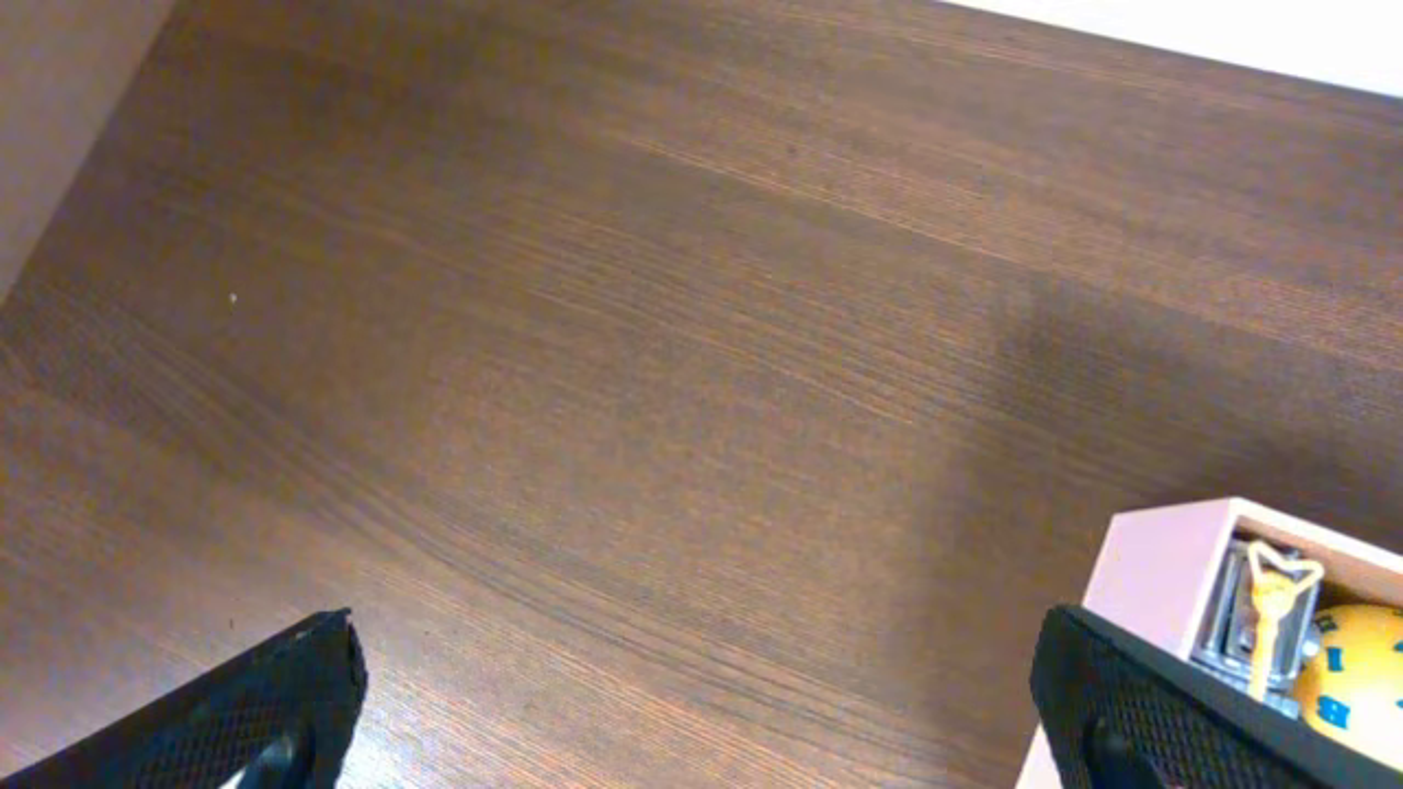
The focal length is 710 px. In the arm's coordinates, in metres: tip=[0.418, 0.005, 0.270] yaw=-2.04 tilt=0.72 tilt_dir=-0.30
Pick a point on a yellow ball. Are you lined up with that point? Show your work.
Yellow ball: pixel (1347, 691)
Going straight down, the gripper lands at: (779, 596)
Error right in the picture ≈ 0.218 m
Error up in the picture ≈ -0.031 m
Picture right, in the arm's axes = (cos(yaw), sin(yaw)) = (cos(-2.04), sin(-2.04)) = (-0.452, -0.892)
Picture up, in the arm's axes = (-sin(yaw), cos(yaw)) = (0.892, -0.452)
Move = error right * picture right + error up * picture up = 0.218 * (-0.452, -0.892) + (-0.031) * (0.892, -0.452) = (-0.126, -0.180) m
Goal = tip + move = (0.418, 0.005) + (-0.126, -0.180) = (0.292, -0.175) m
Distance to move = sqrt((-0.126)^2 + (-0.180)^2) = 0.220 m
Lined up (within 0.02 m)? 0.220 >= 0.02, so no
